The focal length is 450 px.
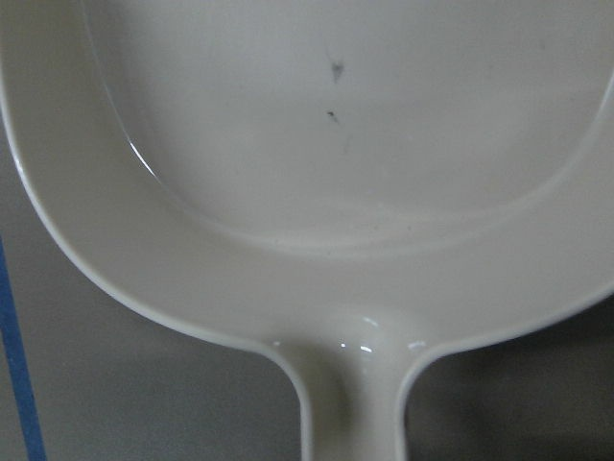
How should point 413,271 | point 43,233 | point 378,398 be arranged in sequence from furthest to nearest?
point 43,233
point 413,271
point 378,398

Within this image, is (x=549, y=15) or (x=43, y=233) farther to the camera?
(x=43, y=233)

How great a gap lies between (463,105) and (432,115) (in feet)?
0.039

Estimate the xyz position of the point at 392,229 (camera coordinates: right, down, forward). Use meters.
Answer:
(0.033, -0.002, 0.175)

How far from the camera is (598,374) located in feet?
0.581

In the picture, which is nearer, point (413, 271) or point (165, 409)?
point (413, 271)

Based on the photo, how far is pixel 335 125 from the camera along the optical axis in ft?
0.563

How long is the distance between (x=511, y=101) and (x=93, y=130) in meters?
0.161

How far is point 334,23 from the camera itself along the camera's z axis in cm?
16.5

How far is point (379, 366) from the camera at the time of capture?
0.464 ft

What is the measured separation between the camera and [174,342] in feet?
0.643

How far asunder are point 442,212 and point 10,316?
196mm

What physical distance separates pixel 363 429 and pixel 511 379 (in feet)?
0.242

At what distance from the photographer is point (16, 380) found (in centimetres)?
20.9

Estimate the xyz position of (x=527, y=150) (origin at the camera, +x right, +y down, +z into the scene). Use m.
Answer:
(0.081, -0.031, 0.165)

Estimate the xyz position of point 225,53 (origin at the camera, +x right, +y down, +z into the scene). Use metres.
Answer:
(-0.031, -0.069, 0.171)

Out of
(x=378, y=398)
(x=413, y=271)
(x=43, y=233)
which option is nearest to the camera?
(x=378, y=398)

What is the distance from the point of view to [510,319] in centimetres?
12.8

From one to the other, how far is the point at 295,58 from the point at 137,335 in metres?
0.135

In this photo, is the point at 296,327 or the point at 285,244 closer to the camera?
the point at 296,327

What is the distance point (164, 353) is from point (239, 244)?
6.4cm

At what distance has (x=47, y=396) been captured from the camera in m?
0.208

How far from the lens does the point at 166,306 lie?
138 millimetres
